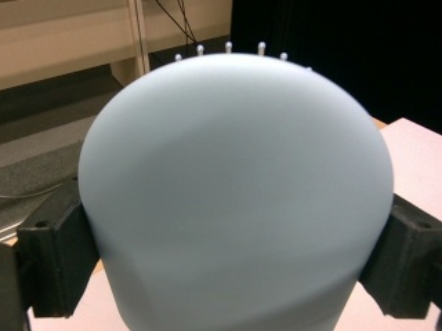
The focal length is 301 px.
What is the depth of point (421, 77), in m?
0.82
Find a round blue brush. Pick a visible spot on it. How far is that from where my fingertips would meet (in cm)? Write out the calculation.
Where the fingertips would meet: at (215, 185), depth ~ 11.4 cm
Round blue brush: at (236, 193), depth ~ 6.7 cm
Ahead = object depth - fingertip depth = 6.7 - 11.4 = -4.7 cm
Right of the fingertips ~ 0.1 cm
Down from the fingertips ~ -0.1 cm
Straight-line distance = sqrt(ahead**2 + right**2 + down**2) = sqrt((-4.7)**2 + 0.1**2 + (-0.1)**2) = 4.7 cm
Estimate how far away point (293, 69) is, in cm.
6.4
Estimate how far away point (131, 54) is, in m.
1.50
